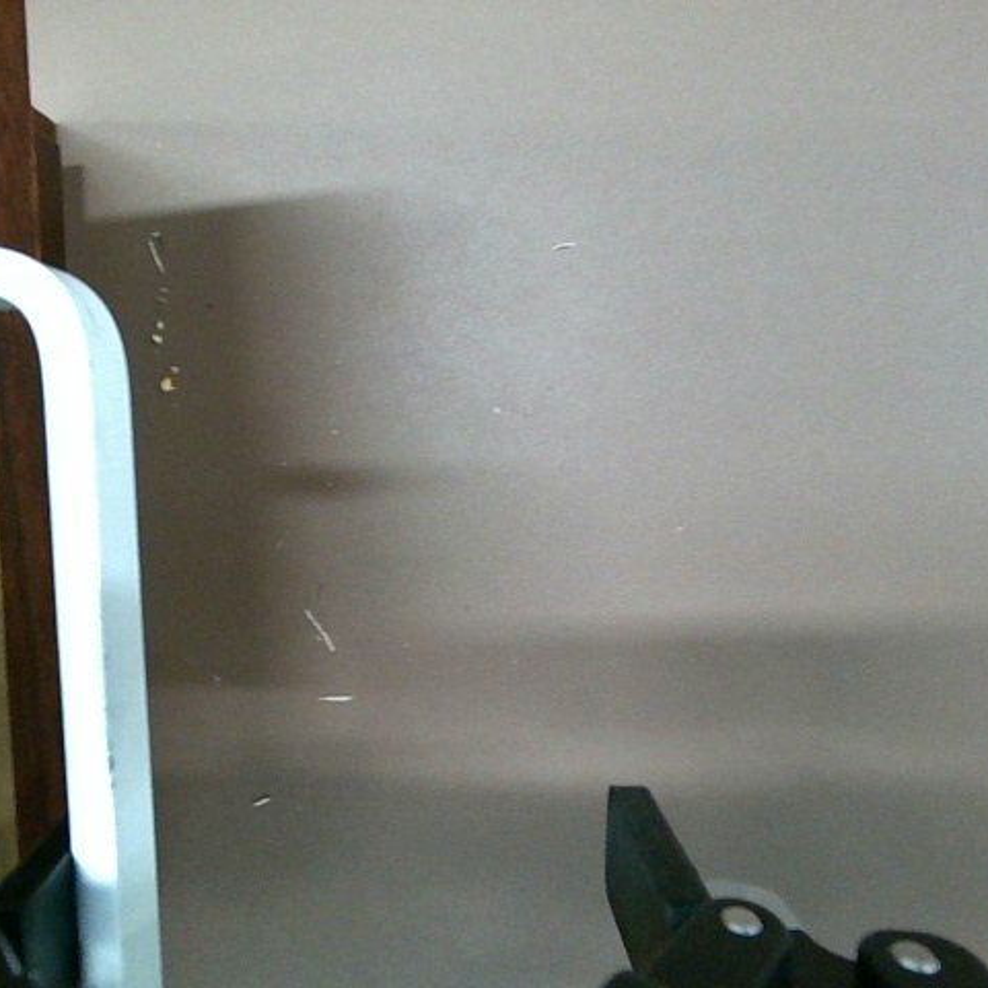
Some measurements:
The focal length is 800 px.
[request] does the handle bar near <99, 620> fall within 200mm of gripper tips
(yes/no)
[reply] yes
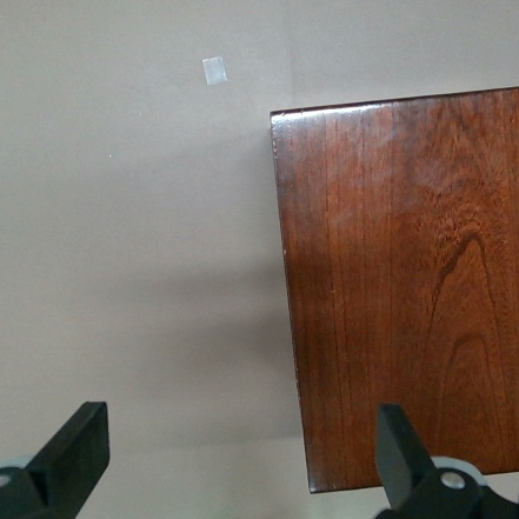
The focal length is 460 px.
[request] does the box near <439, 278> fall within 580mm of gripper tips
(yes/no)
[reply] yes
